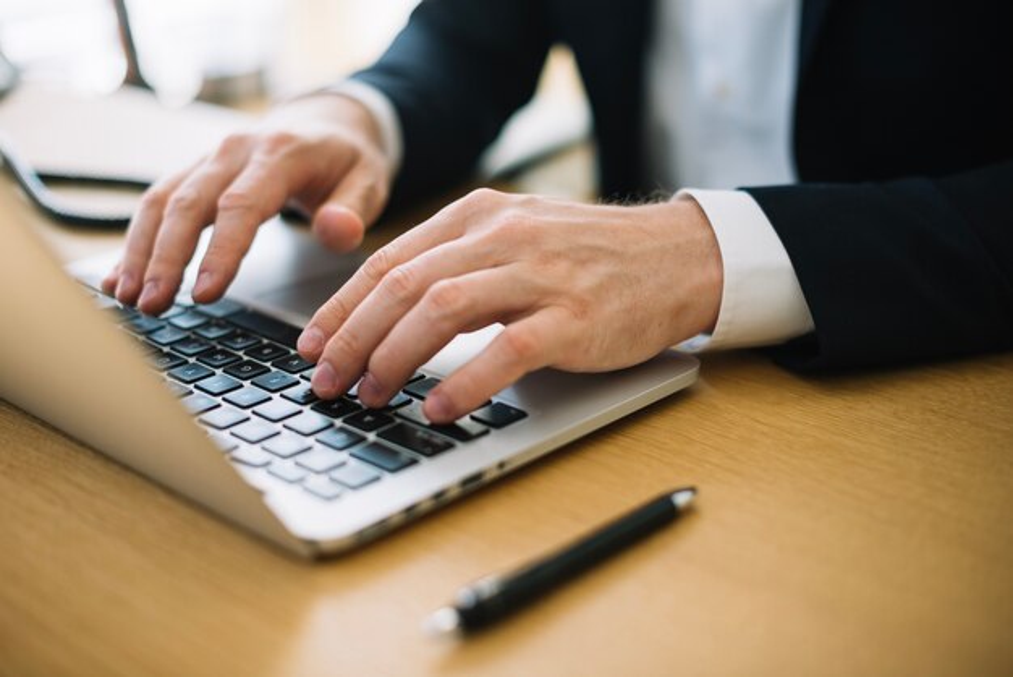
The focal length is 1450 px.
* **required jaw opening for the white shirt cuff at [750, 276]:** 8 cm
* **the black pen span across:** 1 cm
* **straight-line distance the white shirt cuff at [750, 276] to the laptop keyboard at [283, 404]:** 24 cm
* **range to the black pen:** 57 cm
